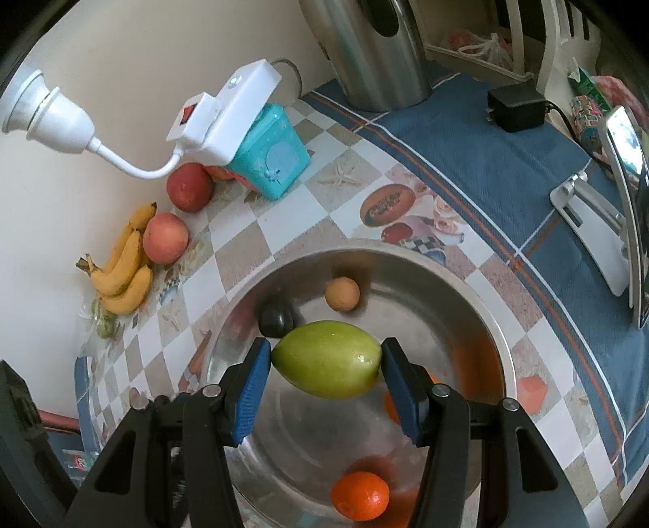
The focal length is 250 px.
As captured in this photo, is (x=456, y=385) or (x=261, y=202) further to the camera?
(x=261, y=202)

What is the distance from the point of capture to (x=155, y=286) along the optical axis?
326mm

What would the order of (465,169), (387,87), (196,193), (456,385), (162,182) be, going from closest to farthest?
(456,385)
(465,169)
(387,87)
(196,193)
(162,182)

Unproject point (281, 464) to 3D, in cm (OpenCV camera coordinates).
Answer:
(-3.5, 15.6, 16.6)

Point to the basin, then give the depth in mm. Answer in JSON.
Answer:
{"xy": [467, 293], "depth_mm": 129}

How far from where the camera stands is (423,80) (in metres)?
0.220

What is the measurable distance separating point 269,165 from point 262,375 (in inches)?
7.96

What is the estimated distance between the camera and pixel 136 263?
0.301m

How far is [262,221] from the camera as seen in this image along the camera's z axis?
0.264 metres

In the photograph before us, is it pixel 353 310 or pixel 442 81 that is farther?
pixel 442 81

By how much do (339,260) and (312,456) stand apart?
0.513 feet

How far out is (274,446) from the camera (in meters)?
0.175

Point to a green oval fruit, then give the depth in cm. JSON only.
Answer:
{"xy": [327, 360], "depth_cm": 10.4}

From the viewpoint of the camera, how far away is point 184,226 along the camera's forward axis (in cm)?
30.4

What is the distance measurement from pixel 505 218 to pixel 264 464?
0.948 feet

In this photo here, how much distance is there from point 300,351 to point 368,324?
0.278 feet

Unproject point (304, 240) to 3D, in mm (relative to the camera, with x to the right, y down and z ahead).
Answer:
(-17, -36, 230)

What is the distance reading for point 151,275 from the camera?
0.319m

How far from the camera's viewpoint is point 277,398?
190 mm
